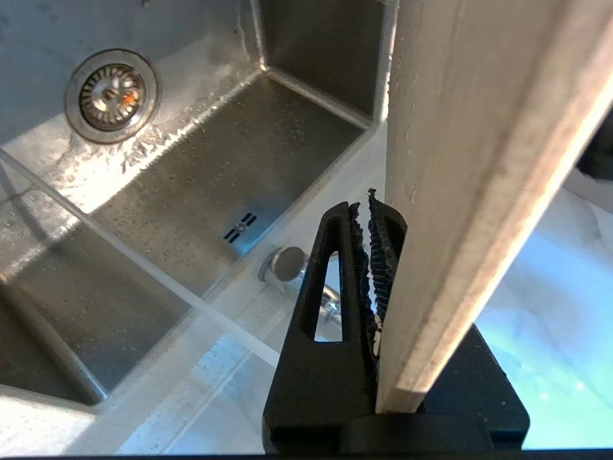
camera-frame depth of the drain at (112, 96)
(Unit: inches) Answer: Close to 19.6 in.
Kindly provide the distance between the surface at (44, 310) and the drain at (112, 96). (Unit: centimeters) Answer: Approximately 26.3 cm.
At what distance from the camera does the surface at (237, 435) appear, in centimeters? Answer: Its depth is about 51.5 cm.
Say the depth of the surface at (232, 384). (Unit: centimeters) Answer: That's 54.4 cm.
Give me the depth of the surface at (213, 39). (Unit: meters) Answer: The surface at (213, 39) sits about 0.562 m away.
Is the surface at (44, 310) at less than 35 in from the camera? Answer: Yes
